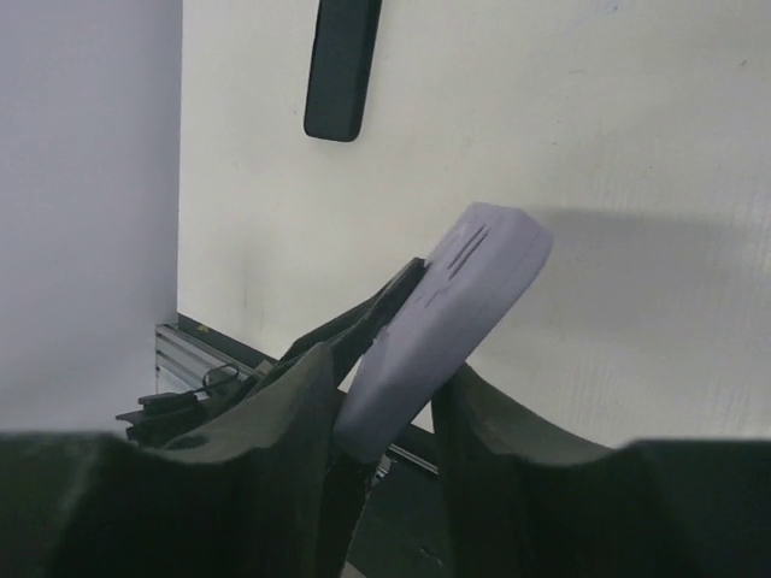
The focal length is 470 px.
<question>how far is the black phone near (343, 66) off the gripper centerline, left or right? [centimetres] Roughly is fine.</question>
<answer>4 cm left.</answer>
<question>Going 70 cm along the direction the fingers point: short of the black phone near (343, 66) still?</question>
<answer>Nope.</answer>
